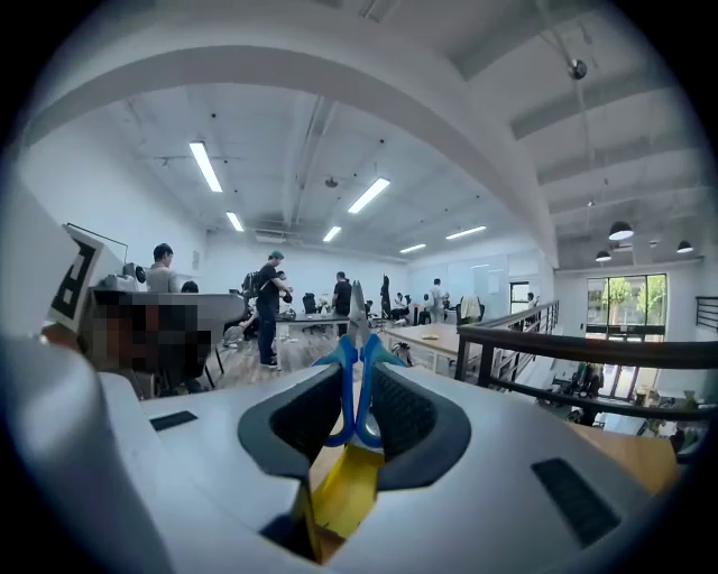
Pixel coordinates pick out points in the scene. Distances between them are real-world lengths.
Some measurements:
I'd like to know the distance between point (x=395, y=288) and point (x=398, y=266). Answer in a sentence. The 3D distance between point (x=395, y=288) and point (x=398, y=266) comes to 0.92 m.
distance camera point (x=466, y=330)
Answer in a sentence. The depth of point (x=466, y=330) is 0.75 m.
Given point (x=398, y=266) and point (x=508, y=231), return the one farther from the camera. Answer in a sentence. From the camera's viewpoint, the farther of point (x=398, y=266) and point (x=508, y=231) is point (x=398, y=266).
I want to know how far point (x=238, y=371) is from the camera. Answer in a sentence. The distance from the camera to point (x=238, y=371) is 1.94 m.
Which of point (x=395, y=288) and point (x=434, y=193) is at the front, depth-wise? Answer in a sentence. In the depth comparison of point (x=395, y=288) and point (x=434, y=193), the closer one is point (x=434, y=193).
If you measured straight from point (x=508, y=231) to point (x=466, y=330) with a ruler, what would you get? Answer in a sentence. Between point (x=508, y=231) and point (x=466, y=330), the distance is 5.16 m.
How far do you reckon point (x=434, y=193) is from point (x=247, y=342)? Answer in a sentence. The distance of point (x=434, y=193) from point (x=247, y=342) is about 5.56 m.
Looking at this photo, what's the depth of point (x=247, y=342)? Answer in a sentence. In camera coordinates, point (x=247, y=342) has a depth of 3.24 m.
